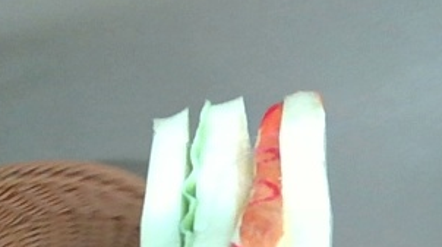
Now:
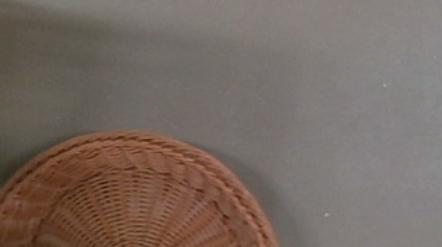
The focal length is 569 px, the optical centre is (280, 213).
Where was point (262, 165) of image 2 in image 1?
hidden
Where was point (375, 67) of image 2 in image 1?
out of view
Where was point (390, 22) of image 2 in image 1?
out of view
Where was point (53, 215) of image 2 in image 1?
out of view
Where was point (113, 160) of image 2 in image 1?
out of view
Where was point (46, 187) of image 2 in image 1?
out of view
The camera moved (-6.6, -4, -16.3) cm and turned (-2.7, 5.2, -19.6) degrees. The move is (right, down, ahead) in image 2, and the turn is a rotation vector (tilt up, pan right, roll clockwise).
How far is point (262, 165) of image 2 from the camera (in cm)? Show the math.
Match in image 1: hidden, so can't triangulate
Depth ≈ 57.6 cm
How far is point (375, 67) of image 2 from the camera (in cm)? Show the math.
Match in image 1: out of view, so can't triangulate
Depth ≈ 56.5 cm
